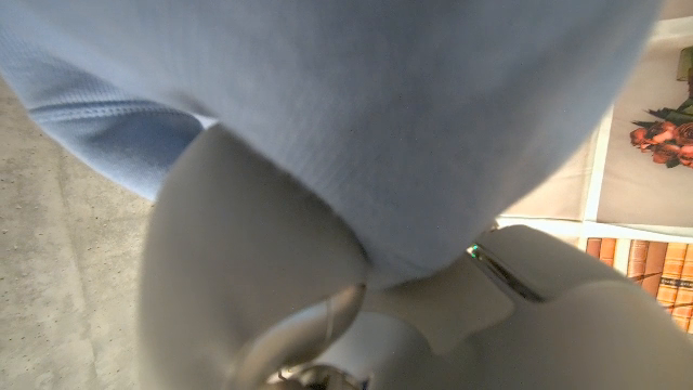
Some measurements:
**Question:** How far off is the surface at [131, 356] from whoever took this picture? Report lengths in mm. A rough figure will do. Number only.
**Answer:** 796

**Question:** in the picture how much farther away the surface at [126, 364] is than the surface at [570, 174]
Report lengths in mm. A rough figure will do. Number only.
**Answer:** 483

**Question:** Estimate how far from the lens the surface at [630, 124] is. Report lengths in mm. A rough figure will do. Number only.
**Answer:** 272

**Question:** Depth estimate for the surface at [630, 114], please. Report lengths in mm. A rough figure will do. Number only.
**Answer:** 270

**Question:** Judging from the image, how far is the surface at [607, 218] from the surface at [630, 114]? Report lengths in mm. A rough figure will do. Number only.
**Answer:** 111

**Question:** Please determine whether the surface at [85, 308] is closer to the camera than the surface at [607, 218].
**Answer:** No.

**Question:** I want to know how far the surface at [126, 364] is from the surface at [630, 124]. Report lengths in mm. A rough figure will do. Number only.
**Answer:** 1290

